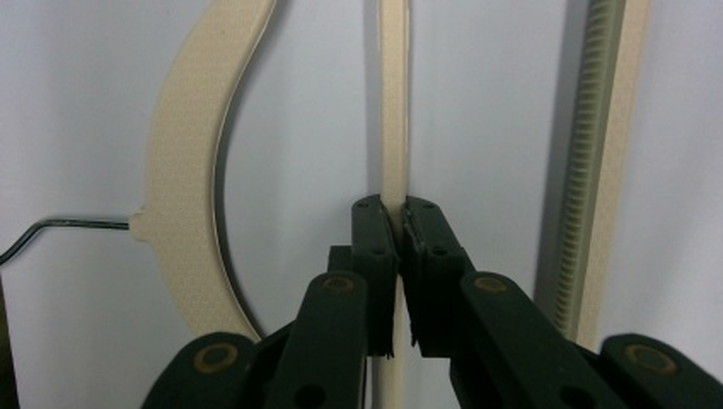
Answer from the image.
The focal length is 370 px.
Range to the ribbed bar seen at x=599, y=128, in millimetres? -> roughly 82 millimetres
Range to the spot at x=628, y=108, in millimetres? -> roughly 81 millimetres
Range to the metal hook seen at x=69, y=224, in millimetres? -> roughly 107 millimetres
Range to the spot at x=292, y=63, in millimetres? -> roughly 93 millimetres
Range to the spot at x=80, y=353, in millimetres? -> roughly 118 millimetres
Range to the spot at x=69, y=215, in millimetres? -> roughly 106 millimetres
